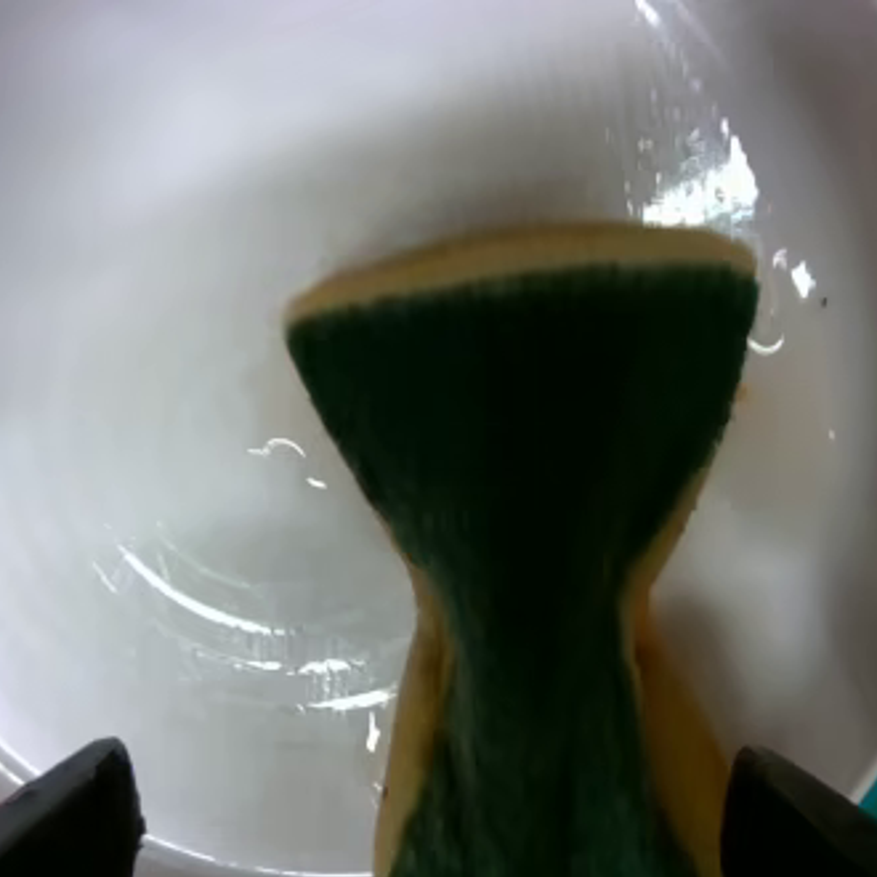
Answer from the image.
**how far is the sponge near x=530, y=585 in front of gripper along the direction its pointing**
In the gripper's forward direction, the gap from the tips to the sponge near x=530, y=585 measures 15 mm.

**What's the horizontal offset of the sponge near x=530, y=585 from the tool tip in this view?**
To be in line with the sponge near x=530, y=585, the fingertips should slide 12 mm to the right.

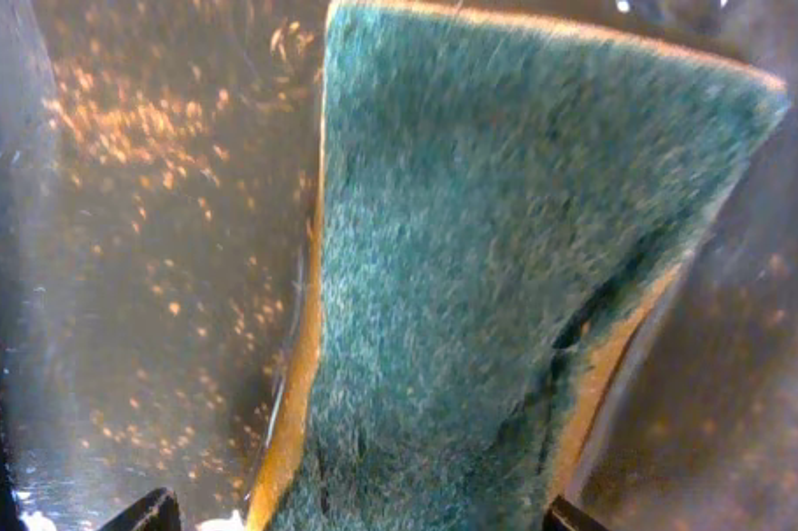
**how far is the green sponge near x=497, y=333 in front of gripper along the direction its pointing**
In the gripper's forward direction, the gap from the tips to the green sponge near x=497, y=333 measures 10 mm.

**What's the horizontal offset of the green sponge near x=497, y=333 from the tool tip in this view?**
To be in line with the green sponge near x=497, y=333, the fingertips should slide 23 mm to the right.

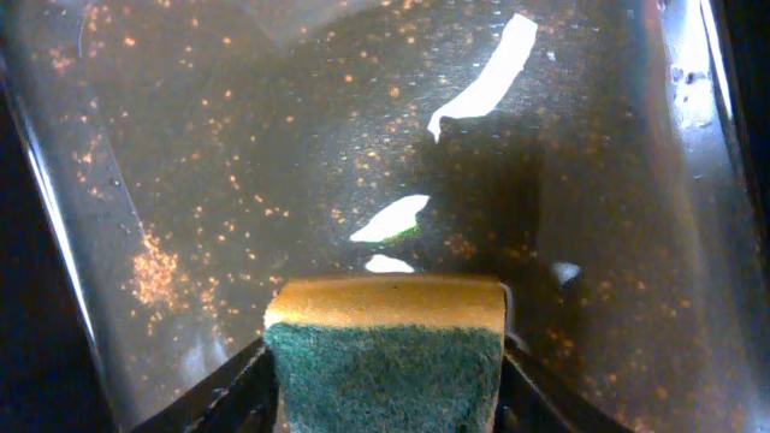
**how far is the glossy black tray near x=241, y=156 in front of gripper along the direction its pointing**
In the gripper's forward direction, the gap from the tips to the glossy black tray near x=241, y=156 measures 32 mm.

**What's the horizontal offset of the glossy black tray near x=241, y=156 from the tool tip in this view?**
To be in line with the glossy black tray near x=241, y=156, the fingertips should slide 38 mm to the left.

